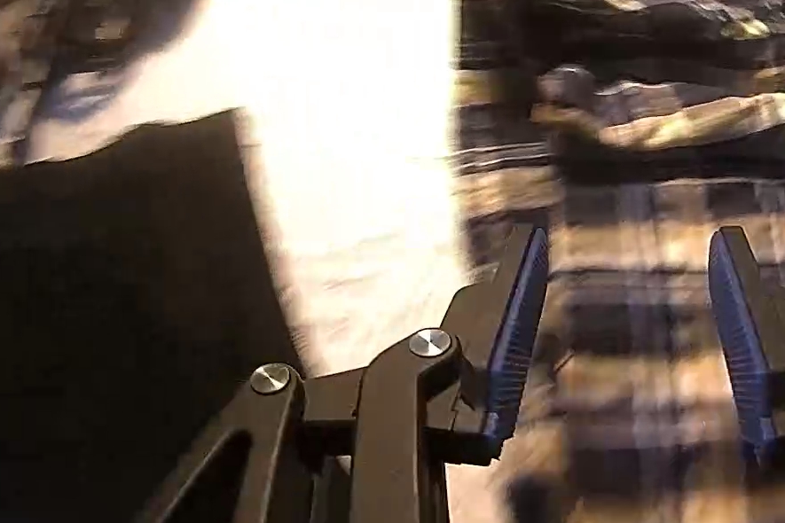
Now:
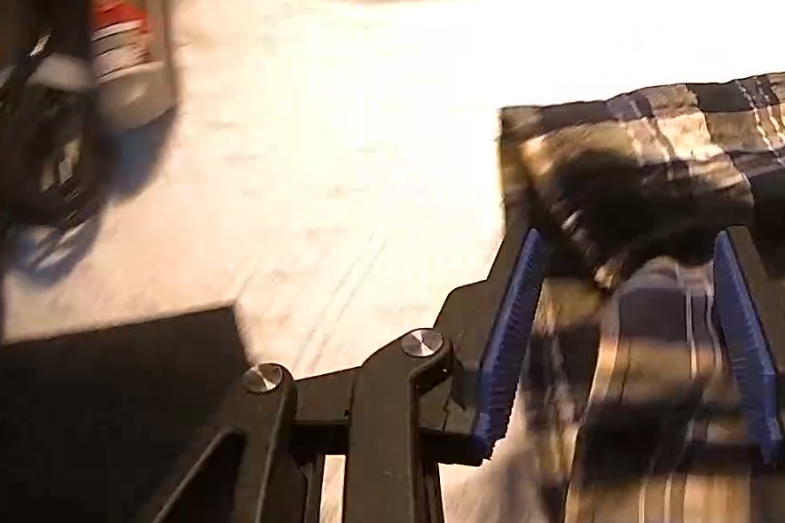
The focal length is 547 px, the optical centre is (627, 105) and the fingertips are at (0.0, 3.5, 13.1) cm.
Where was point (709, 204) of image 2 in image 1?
[614, 22]
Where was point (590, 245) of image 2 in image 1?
[523, 41]
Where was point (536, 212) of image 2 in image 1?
[483, 12]
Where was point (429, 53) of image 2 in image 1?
out of view
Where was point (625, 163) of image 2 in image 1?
out of view
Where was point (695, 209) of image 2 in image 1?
[603, 24]
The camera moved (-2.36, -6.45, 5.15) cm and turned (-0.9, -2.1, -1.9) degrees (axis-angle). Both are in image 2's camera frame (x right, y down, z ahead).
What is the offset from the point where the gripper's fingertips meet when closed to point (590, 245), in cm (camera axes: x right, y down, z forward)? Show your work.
Same point in image 1: (523, 41)
Lens distortion: small
With the camera's turn undone = (523, 41) rotated by (0.9, 2.1, 1.9) degrees = (546, 30)
Shift in y = 30 - 245 = -215 px
Pixels from centre = 30 - 105 = -75 px
Depth = (focal length · move down - pixels from centre · move ahead) / shift = (547 · (-6.45) - (-75) · 5.15) / (-215) = (-3528.15 - (-386.25)) / (-215) = -3141.9 / (-215) = 14.6 cm
Right of the camera = (x - centre x) · depth / focal length = (590 - 627) · 14.6 / 547 = -1.0 cm
Down from the camera = (y - centre y) · depth / focal length = (245 - 105) · 14.6 / 547 = 3.7 cm
From the fingertips = (right, down, depth) - fingertips = (-1.0, 3.7, 14.6) - (0.0, 3.5, 13.1) = (-1.0, 0.2, 1.5) cm
Would closing now pinch that exact spot? maybe
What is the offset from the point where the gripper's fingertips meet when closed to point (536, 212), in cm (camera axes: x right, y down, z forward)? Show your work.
Same point in image 1: (483, 12)
Lens distortion: small
With the camera's turn undone = (483, 12) rotated by (0.9, 2.1, 1.9) degrees = (507, 0)
Shift in y = 0 - 212 = -212 px
Pixels from centre = 0 - 105 = -105 px
Depth = (focal length · move down - pixels from centre · move ahead) / shift = (547 · (-6.45) - (-105) · 5.15) / (-212) = (-3528.15 - (-540.75)) / (-212) = -2987.4 / (-212) = 14.1 cm
Right of the camera = (x - centre x) · depth / focal length = (536 - 627) · 14.1 / 547 = -2.3 cm
Down from the camera = (y - centre y) · depth / focal length = (212 - 105) · 14.1 / 547 = 2.8 cm
From the fingertips = (right, down, depth) - fingertips = (-2.3, 2.8, 14.1) - (0.0, 3.5, 13.1) = (-2.3, -0.7, 1.0) cm
Would closing now pinch that exact spot? maybe
